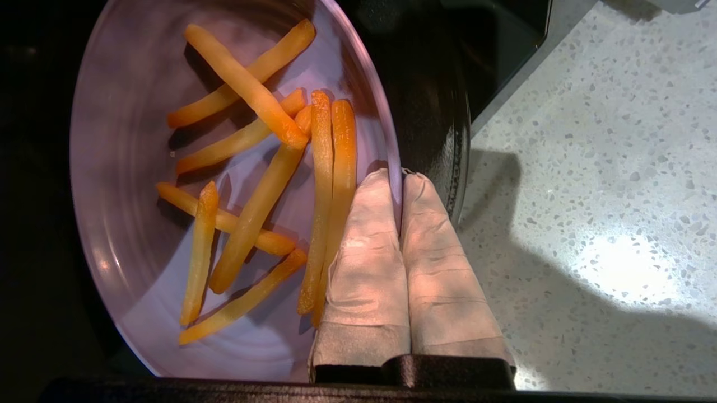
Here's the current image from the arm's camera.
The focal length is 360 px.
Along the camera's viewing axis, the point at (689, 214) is 180 mm out.
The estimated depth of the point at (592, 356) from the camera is 196 mm.
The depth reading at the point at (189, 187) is 199 mm.
